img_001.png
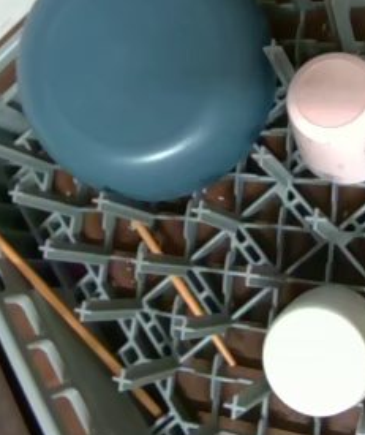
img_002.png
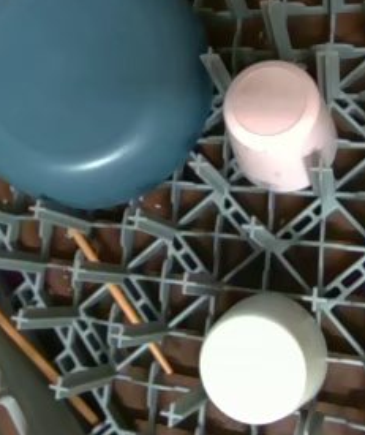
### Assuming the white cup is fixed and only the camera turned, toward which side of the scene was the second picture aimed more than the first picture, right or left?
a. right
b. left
a

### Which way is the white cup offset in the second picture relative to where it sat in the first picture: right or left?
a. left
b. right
a

